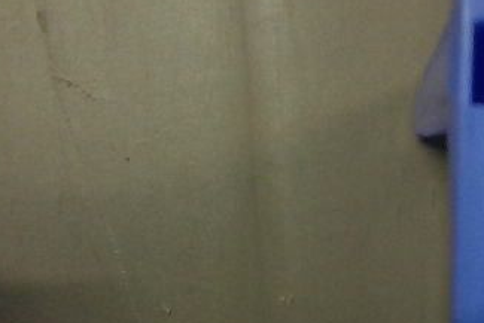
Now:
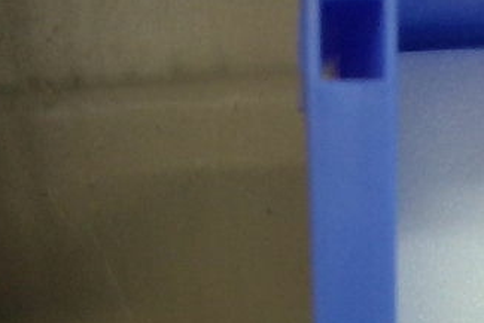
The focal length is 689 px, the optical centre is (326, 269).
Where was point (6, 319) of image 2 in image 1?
out of view
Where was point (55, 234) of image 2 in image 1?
out of view
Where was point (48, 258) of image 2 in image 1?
out of view
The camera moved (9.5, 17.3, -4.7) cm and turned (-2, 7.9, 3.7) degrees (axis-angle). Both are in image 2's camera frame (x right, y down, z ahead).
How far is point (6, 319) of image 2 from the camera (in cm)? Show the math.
Same point in image 1: out of view, so can't triangulate
Depth ≈ 31.7 cm
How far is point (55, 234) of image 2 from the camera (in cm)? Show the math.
Same point in image 1: out of view, so can't triangulate
Depth ≈ 31.0 cm
